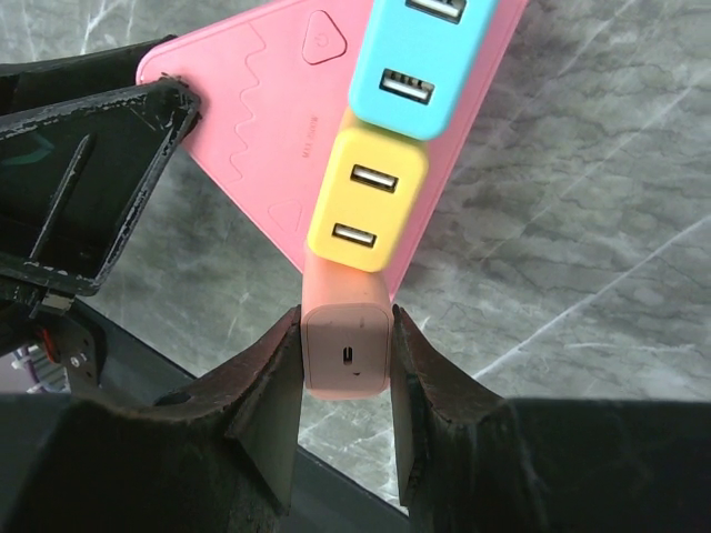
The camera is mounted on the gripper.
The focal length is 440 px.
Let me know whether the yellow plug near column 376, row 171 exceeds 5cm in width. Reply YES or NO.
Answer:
NO
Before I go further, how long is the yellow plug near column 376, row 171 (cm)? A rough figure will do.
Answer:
4cm
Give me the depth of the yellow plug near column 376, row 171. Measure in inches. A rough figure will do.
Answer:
5in
